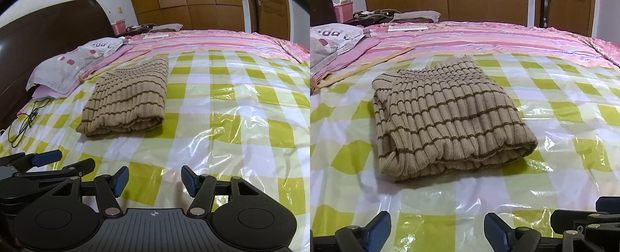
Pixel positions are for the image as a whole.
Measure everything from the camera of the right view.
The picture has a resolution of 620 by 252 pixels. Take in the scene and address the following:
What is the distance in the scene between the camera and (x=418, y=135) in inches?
9.47

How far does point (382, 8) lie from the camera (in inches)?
79.75

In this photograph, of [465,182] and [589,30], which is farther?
[589,30]

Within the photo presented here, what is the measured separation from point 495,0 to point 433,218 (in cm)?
236.2

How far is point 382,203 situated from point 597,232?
0.197 meters

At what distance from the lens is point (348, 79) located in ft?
1.628

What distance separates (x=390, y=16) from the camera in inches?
58.97

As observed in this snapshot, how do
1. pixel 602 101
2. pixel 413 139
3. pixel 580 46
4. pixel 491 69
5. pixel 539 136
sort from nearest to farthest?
pixel 413 139 → pixel 539 136 → pixel 602 101 → pixel 491 69 → pixel 580 46

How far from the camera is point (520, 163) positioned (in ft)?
0.872

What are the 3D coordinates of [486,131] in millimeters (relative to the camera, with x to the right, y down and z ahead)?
(25, 6, 254)

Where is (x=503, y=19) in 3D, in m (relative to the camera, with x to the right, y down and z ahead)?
(0.432, -1.146, 2.184)

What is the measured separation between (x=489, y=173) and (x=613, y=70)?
669mm

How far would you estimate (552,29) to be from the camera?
1231 mm

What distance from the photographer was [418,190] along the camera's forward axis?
0.225 m

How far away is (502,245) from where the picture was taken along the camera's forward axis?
101 millimetres

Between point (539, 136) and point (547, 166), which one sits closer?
point (547, 166)

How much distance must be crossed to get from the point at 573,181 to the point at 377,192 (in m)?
0.227
